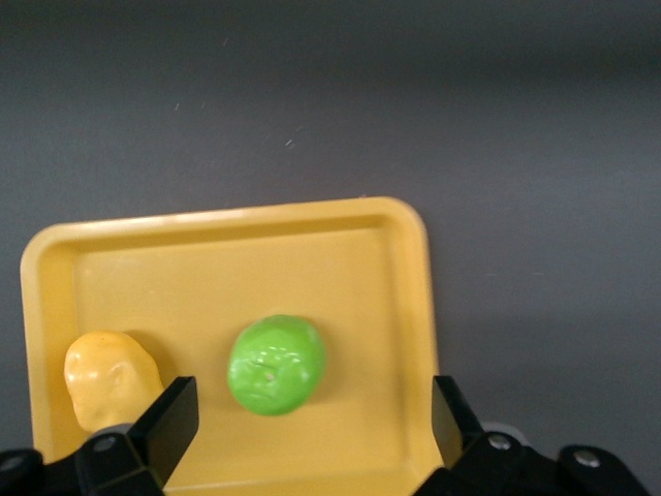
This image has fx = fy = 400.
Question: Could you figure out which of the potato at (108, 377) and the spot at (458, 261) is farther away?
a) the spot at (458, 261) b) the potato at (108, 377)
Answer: a

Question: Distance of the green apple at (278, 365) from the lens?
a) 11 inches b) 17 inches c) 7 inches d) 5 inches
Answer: a

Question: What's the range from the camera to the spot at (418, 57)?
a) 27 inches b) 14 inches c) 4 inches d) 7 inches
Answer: b

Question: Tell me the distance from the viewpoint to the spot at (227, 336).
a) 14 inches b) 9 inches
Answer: a

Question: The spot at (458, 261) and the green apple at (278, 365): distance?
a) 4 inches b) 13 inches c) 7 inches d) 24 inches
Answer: c

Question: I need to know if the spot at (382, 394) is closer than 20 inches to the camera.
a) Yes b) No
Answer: a

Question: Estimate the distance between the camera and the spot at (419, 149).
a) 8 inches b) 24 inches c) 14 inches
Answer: c

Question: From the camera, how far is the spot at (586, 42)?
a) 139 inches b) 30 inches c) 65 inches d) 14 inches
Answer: d

